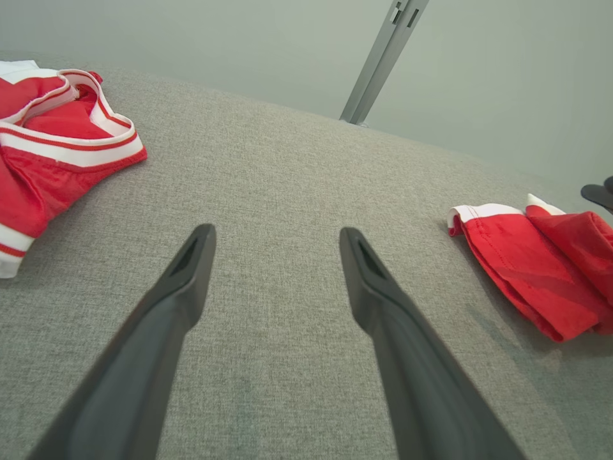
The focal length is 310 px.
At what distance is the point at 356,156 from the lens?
1.120 feet

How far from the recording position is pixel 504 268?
0.26m

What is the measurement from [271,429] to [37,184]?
6.37 inches

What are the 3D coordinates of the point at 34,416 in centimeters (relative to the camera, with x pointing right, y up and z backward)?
(-11.1, -7.7, -11.2)

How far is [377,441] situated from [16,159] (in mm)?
226

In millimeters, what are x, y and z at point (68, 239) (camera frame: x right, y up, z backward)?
(-134, -6, -160)

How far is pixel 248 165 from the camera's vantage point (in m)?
0.26

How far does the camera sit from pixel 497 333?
0.24 meters

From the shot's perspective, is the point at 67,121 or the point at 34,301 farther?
the point at 67,121

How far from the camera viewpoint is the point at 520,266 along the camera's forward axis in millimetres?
268

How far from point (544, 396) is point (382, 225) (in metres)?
0.16

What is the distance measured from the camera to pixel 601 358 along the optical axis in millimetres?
269

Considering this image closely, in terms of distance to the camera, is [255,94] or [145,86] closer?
[145,86]

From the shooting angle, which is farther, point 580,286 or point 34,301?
point 580,286

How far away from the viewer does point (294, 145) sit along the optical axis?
31.1cm

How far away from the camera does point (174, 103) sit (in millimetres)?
290

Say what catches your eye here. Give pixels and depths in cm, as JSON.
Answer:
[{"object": "red garment", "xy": [555, 281], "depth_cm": 26.4}, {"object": "metal post", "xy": [383, 58], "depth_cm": 62.9}]

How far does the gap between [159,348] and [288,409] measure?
112mm
